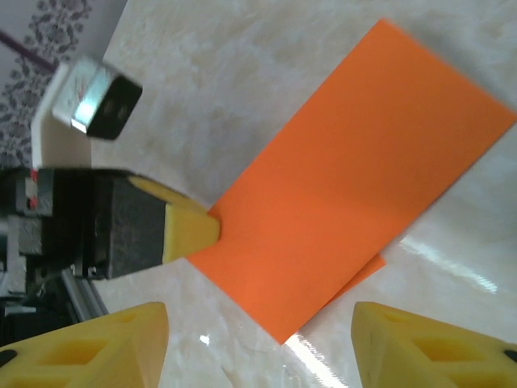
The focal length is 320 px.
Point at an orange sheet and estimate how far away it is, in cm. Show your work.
Position in the image: (396, 124)
Endpoints: (237, 301), (450, 67)
Apparent size = √((450 − 237)² + (301 − 67)²) = 316 px
Physical size ≈ 18.4 cm
Depth = focal length × physical size ÷ apparent size = 320 × 18.4 ÷ 316 = 18.6 cm
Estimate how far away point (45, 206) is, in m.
0.148
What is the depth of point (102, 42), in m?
0.565
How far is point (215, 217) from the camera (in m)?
0.204
